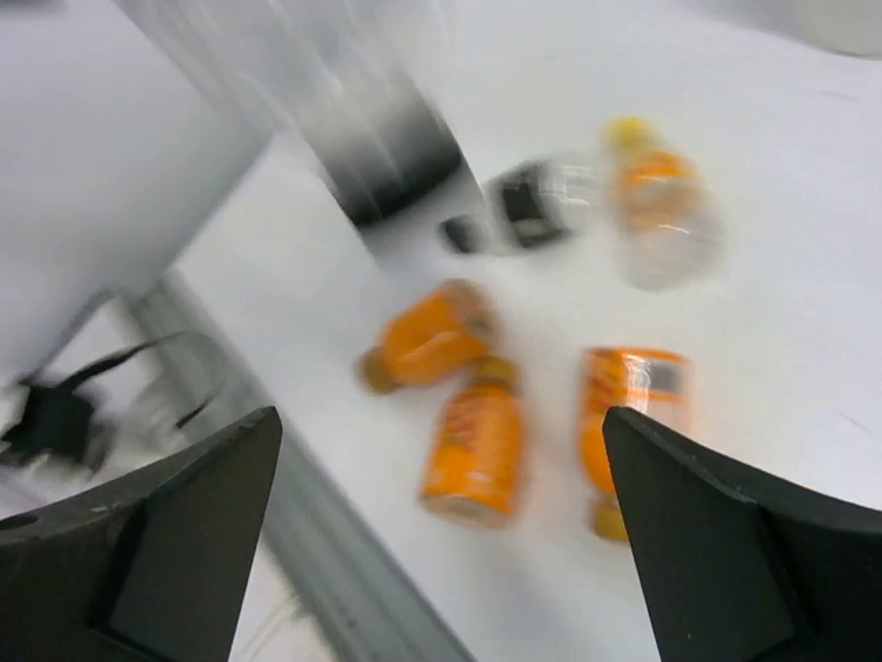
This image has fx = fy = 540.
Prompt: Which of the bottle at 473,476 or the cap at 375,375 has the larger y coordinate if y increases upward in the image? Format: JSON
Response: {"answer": "the cap"}

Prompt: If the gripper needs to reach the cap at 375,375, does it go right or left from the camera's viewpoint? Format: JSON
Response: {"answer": "left"}

